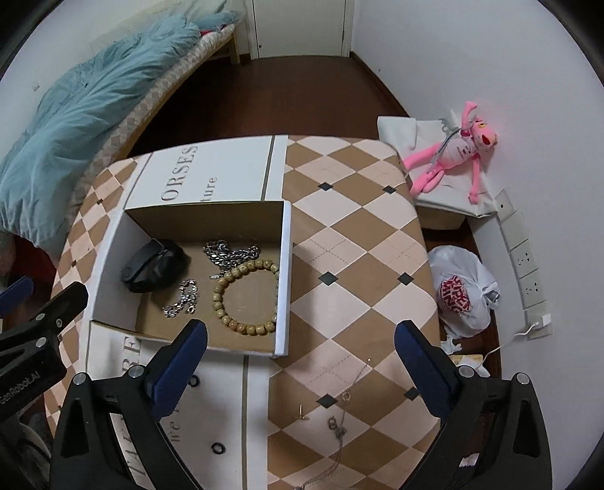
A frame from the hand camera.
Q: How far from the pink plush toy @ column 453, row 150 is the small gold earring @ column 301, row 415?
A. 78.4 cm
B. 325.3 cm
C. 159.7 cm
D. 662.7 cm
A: A
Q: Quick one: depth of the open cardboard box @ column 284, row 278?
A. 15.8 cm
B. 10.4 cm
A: A
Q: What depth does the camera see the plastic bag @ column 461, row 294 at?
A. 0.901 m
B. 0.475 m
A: B
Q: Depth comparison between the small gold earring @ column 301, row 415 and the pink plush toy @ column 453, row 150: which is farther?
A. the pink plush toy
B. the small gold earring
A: A
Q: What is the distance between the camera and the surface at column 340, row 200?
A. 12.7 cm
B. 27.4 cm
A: B
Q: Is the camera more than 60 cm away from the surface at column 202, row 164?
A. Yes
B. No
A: B
